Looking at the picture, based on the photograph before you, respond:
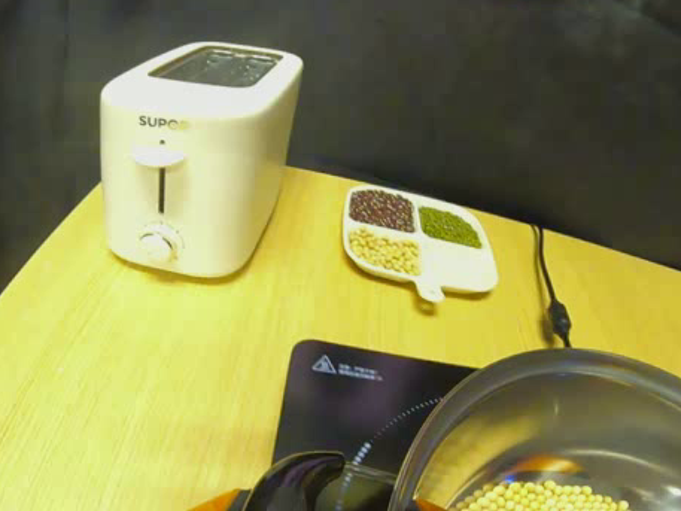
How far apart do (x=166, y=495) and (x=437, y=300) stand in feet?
0.867

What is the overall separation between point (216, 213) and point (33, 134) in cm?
33.8

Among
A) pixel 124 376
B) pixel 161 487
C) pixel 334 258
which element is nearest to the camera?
pixel 161 487

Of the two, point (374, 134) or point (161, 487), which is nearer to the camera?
point (161, 487)

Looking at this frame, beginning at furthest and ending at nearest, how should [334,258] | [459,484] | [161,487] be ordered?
[334,258], [161,487], [459,484]

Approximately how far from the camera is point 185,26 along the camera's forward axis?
435mm

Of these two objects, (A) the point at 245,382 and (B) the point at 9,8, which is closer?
(A) the point at 245,382

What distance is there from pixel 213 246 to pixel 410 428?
199 mm

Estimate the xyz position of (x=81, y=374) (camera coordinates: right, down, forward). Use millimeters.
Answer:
(-162, 81, 256)

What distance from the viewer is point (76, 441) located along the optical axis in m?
0.217

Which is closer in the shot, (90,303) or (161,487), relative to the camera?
(161,487)

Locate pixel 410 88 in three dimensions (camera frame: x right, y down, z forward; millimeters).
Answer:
(74, -201, 472)

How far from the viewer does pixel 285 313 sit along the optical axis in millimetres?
346

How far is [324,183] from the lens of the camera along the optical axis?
0.514 meters

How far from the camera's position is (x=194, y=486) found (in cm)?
21.7

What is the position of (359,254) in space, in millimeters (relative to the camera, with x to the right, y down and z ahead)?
(17, -2, 408)

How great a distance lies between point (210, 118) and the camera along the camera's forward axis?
0.278m

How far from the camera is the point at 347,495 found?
0.186 metres

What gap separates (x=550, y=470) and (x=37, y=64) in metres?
0.618

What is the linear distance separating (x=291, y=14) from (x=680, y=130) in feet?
1.517

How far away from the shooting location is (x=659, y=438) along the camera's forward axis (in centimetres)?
20.4

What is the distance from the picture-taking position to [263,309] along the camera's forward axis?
0.345 metres

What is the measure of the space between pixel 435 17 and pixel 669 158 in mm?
336
